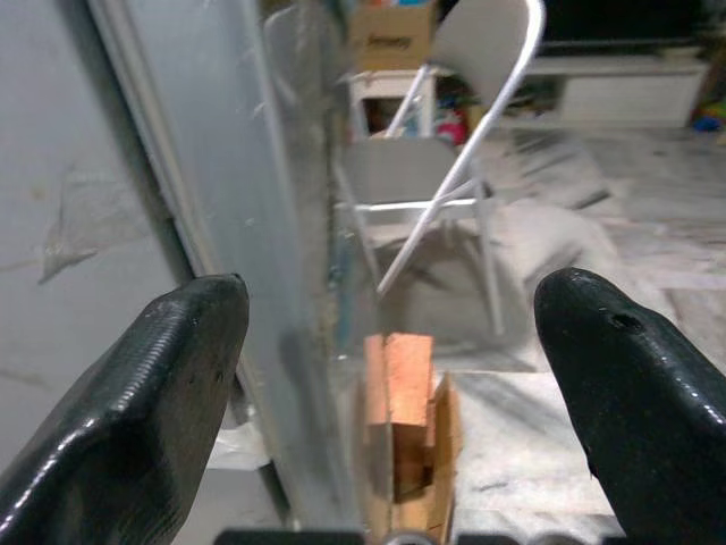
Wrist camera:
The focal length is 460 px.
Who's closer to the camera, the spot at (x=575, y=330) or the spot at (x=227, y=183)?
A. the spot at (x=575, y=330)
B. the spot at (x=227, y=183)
A
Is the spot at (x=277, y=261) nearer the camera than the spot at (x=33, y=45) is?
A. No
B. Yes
A
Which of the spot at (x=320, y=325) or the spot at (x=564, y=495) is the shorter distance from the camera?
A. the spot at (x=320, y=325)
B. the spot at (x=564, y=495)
A
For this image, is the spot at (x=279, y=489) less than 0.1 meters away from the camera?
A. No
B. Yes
A
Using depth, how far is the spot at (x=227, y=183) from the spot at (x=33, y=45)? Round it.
0.05 meters.
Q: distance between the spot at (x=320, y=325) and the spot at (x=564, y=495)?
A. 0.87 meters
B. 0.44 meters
A
